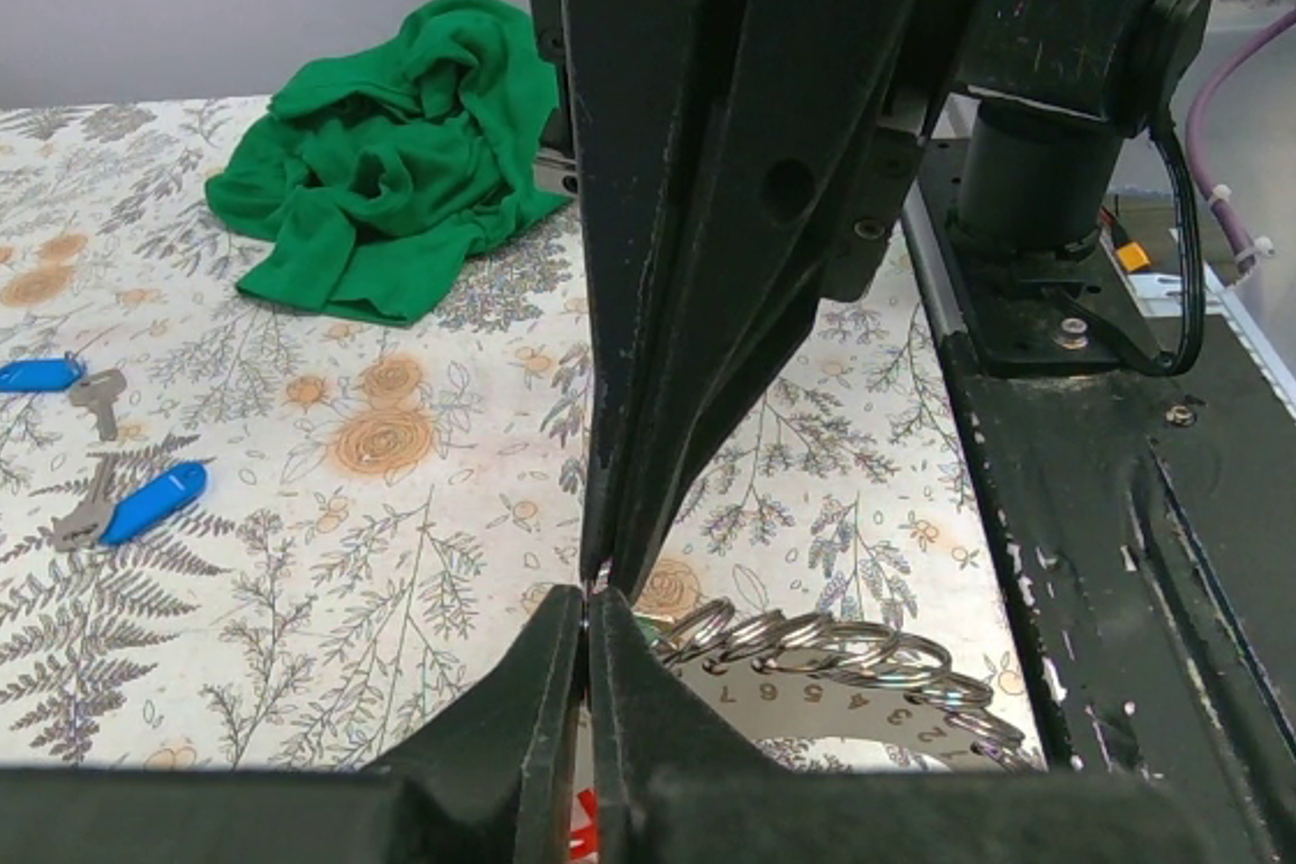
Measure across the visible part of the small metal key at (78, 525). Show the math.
Actual span: about 3.4 cm
Edge pixels: (60, 551), (110, 485)
Span in pixels = sqrt((110 - 60)^2 + (551 - 485)^2) = 83 px
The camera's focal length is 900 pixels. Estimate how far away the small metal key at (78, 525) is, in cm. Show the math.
Depth = focal length * actual span / span in pixels = 900 * 3.4 / 83 = 36.9 cm
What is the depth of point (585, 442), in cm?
36.8
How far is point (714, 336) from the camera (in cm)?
14.5
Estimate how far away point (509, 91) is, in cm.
51.2
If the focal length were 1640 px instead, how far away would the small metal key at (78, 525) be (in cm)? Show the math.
Depth = focal length * actual span / span in pixels = 1640 * 3.4 / 83 = 67.2 cm
